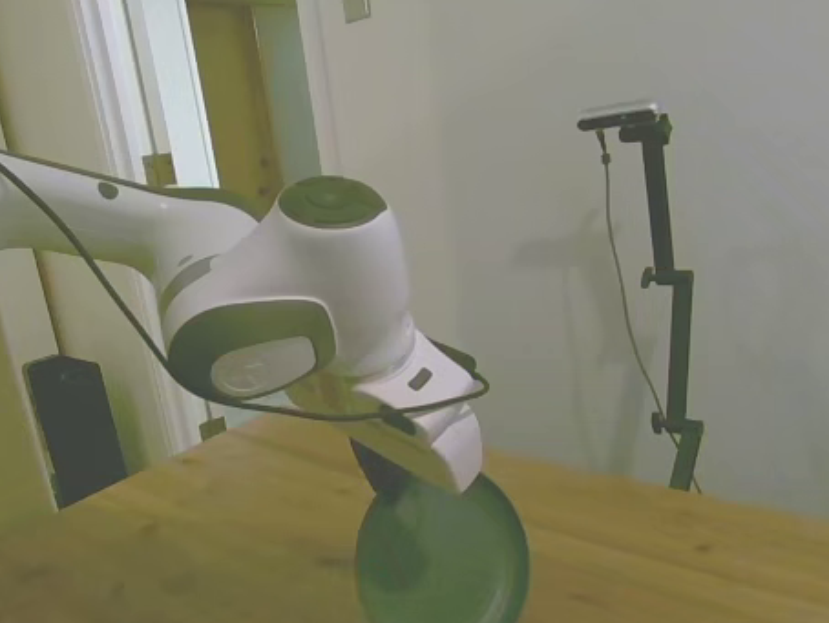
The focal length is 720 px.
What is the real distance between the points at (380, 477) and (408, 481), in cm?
3.5
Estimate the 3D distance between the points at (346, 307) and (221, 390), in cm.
9.9
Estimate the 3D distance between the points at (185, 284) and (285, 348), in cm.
8.0
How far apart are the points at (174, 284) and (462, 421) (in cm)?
23.7
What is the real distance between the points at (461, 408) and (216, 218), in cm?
23.3
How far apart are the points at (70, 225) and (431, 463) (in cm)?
32.0
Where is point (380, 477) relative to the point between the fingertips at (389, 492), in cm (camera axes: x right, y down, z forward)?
-0.9, -1.6, -0.6
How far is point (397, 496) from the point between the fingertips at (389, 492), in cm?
3.3
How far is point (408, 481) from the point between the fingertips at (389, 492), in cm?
3.8
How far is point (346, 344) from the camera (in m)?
0.509
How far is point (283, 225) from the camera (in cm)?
45.8
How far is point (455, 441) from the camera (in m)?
0.550
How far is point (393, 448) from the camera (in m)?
0.603
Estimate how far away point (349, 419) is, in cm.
62.3
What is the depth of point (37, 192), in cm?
46.9
